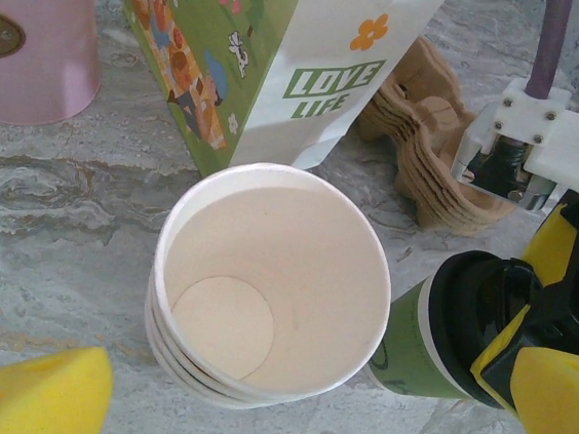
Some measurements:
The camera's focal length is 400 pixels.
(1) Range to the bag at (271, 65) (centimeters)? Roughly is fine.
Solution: Roughly 21cm from the viewpoint.
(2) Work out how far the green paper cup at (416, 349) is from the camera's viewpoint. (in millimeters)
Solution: That's 248mm.
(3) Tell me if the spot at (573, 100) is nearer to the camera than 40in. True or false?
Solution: True
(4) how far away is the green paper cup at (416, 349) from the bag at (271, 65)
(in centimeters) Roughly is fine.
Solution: Approximately 19cm.
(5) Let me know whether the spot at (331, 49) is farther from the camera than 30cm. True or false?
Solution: False
